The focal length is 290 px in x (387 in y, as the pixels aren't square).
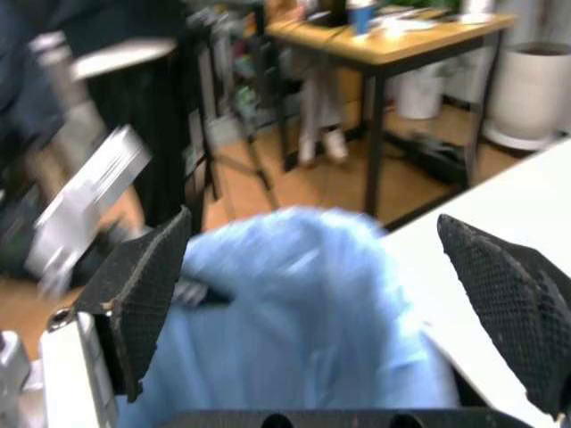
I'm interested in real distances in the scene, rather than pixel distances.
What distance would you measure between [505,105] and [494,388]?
2241mm

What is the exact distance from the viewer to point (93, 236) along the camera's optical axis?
28.0 cm

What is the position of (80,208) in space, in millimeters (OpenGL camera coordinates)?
(-198, 5, -279)

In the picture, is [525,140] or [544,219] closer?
[544,219]

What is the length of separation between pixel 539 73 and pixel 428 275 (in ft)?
6.966

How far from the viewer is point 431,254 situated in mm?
318

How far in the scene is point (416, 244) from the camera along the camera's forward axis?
0.333 m

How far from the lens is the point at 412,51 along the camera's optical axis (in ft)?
3.585

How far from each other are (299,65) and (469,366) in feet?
6.012

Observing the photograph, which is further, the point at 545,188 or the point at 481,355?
the point at 545,188

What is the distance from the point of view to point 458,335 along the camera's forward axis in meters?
0.249

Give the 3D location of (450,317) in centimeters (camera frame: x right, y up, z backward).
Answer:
(15.3, -7.1, -26.2)

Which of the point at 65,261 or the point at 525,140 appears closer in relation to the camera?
the point at 65,261

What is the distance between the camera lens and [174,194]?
2.562 ft

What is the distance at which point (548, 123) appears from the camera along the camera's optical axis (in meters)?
1.881

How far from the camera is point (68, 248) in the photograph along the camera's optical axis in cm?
27.7

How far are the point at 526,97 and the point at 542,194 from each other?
1.961 metres
